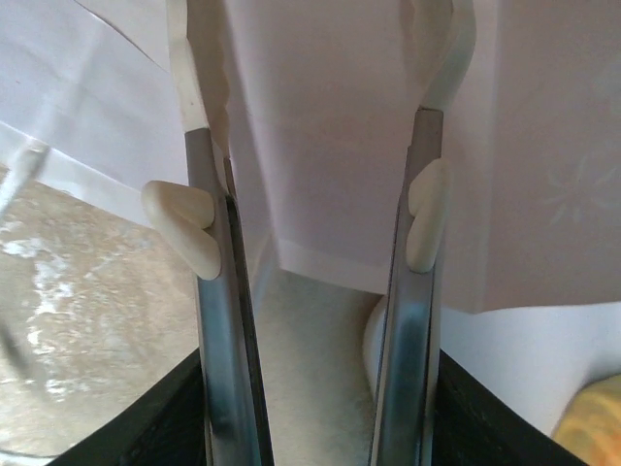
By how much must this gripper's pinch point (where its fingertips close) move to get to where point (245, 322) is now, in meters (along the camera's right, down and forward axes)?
(-0.015, -0.014, -0.017)

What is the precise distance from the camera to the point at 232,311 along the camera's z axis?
77 millimetres

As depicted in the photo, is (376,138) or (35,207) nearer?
(35,207)

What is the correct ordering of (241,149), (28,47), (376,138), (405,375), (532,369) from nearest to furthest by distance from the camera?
(405,375) < (28,47) < (241,149) < (376,138) < (532,369)

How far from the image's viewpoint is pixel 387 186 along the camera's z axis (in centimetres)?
20.1

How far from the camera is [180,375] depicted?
0.243 feet

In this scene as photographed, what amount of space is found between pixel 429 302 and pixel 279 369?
0.13 m

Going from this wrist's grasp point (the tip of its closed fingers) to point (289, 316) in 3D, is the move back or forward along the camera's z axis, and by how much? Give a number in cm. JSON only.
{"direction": "forward", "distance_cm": 9.1}

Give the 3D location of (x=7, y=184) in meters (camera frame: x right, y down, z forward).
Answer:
(-0.108, -0.016, 0.134)

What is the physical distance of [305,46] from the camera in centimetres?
17.9

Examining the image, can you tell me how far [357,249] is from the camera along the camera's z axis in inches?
7.88

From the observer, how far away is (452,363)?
0.252 feet

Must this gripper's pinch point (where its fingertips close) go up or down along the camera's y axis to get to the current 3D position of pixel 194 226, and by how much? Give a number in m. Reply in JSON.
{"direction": "up", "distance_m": 0.033}

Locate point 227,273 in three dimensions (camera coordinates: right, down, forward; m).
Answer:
(-0.017, 0.009, 0.080)

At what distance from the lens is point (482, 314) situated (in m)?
0.25

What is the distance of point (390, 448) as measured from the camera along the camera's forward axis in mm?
69

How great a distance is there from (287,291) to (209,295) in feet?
0.36

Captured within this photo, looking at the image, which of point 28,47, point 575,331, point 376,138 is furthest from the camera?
point 575,331

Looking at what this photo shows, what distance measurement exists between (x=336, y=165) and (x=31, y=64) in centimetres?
12.9

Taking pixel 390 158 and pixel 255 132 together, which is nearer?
pixel 255 132

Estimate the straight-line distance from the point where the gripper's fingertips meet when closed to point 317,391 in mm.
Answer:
114

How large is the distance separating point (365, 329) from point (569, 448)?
0.21 meters

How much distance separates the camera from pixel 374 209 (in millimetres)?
200

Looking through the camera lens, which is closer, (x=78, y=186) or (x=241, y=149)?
(x=78, y=186)

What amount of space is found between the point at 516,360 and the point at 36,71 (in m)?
0.31

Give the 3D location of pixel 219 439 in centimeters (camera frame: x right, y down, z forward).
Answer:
(-1.7, 3.9, 7.1)

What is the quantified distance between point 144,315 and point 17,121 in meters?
0.09
